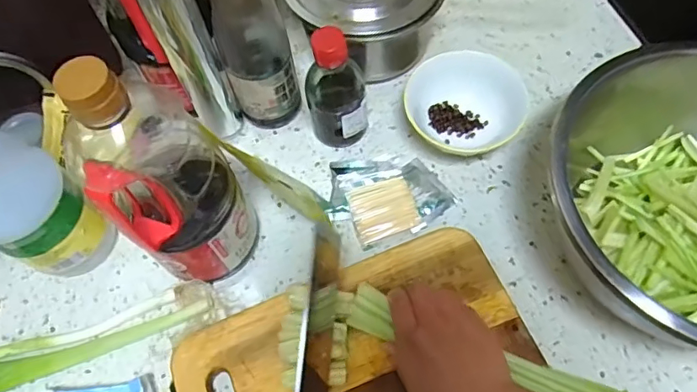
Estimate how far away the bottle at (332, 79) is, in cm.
52.3
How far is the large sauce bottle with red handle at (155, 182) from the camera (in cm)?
41.7
